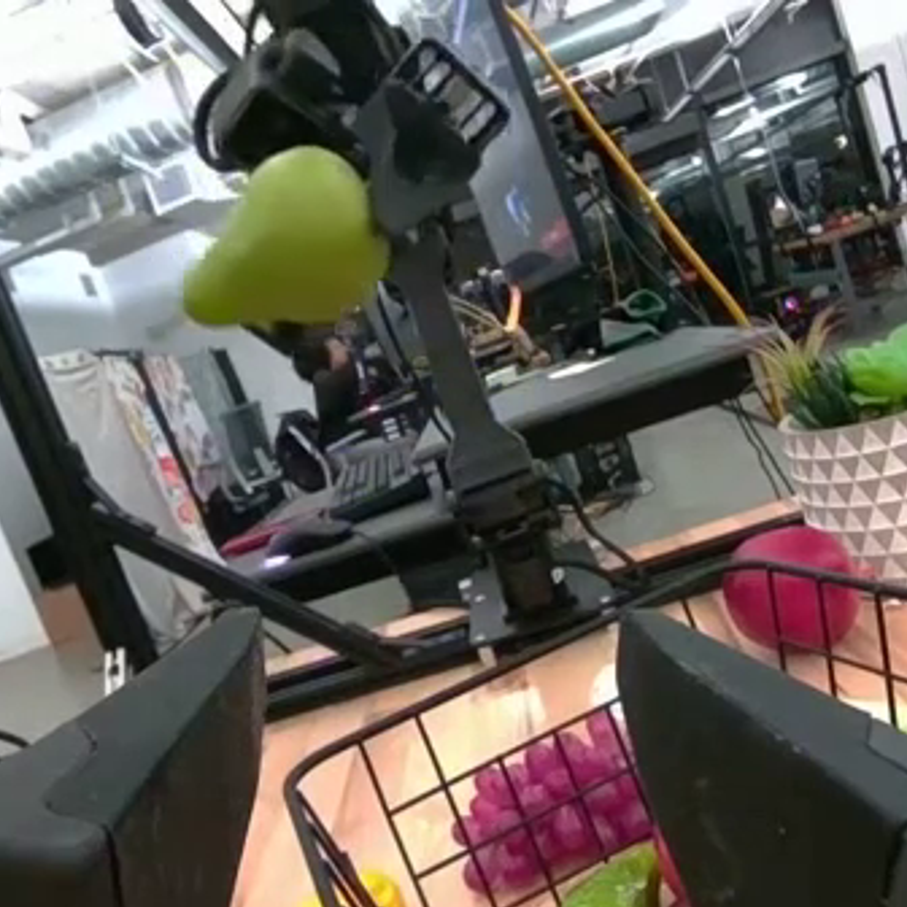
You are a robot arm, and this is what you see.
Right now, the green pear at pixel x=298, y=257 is 12.7 in from the gripper tips.
